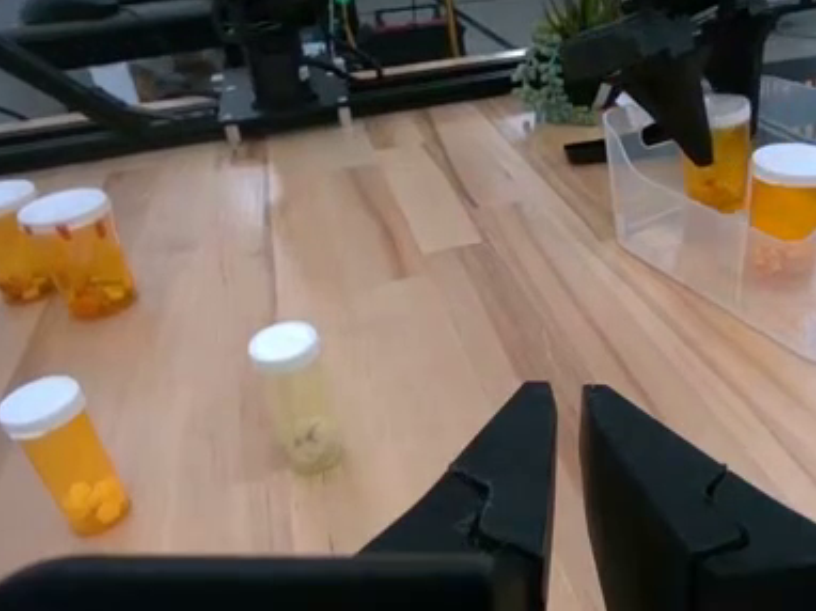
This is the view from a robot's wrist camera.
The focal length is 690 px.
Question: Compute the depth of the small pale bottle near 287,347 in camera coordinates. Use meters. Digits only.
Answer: 0.274

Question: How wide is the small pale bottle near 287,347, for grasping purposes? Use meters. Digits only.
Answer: 0.024

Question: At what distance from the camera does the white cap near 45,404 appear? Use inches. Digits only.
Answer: 9.8

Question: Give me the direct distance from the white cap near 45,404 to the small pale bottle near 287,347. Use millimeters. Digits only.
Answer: 87

